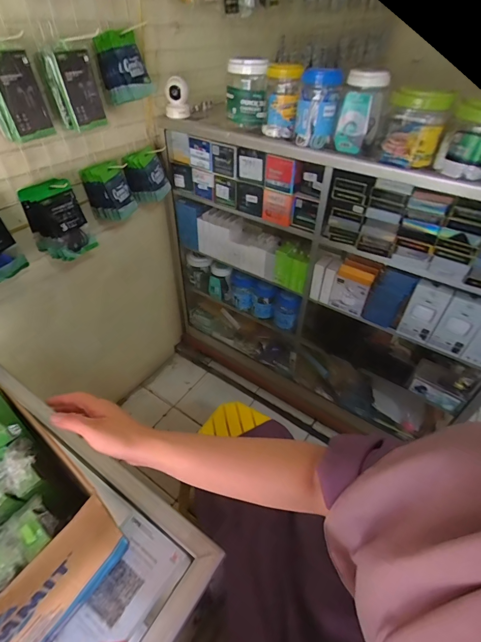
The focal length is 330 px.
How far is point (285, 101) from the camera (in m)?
0.83
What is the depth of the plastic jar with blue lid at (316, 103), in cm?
82.2
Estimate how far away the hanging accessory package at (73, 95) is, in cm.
80.9
